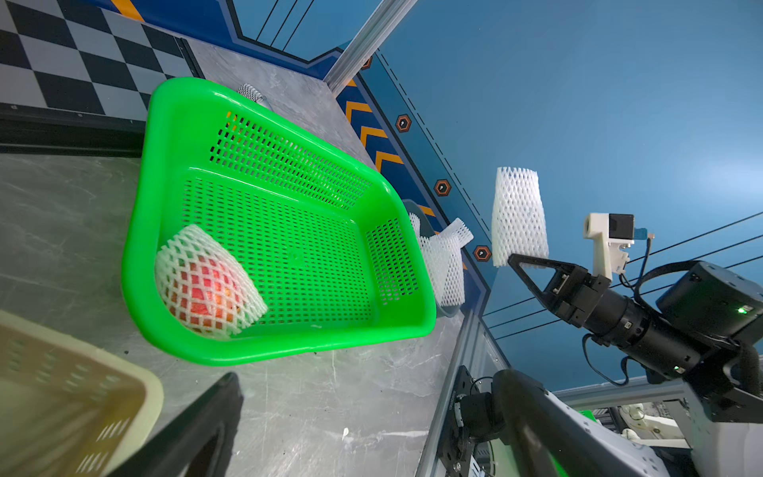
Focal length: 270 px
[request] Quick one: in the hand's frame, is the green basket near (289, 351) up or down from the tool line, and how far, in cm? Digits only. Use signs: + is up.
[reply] -8.3
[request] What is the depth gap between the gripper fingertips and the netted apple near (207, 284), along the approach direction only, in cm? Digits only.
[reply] 11.3
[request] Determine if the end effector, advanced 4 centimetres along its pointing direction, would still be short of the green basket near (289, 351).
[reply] Yep.
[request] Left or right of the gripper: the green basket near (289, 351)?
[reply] left
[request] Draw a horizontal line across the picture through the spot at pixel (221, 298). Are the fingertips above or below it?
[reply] Below.
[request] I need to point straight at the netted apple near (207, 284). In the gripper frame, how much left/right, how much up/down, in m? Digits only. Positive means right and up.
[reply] (-0.134, -0.043)
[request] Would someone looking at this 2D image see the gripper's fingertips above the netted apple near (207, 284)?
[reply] Nope.
